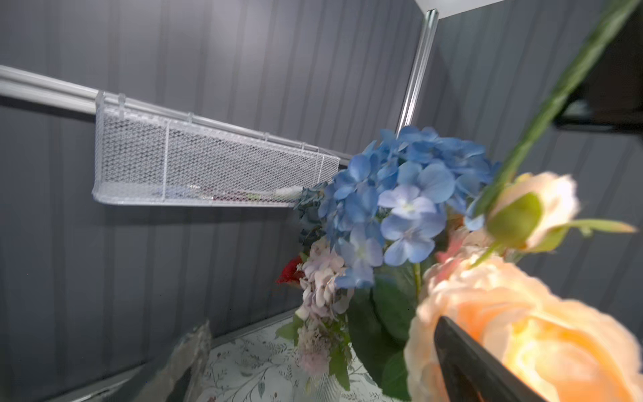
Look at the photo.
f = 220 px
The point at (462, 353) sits 7.6 cm from the camera.
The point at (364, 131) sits 68.4 cm from the camera.
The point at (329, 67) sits 53.2 cm from the camera.
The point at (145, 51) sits 32.3 cm from the camera.
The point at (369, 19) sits 57.7 cm from the camera.
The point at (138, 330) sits 43.9 cm from the camera.
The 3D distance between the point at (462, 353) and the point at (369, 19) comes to 70.1 cm.
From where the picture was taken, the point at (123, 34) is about 30.4 cm away.
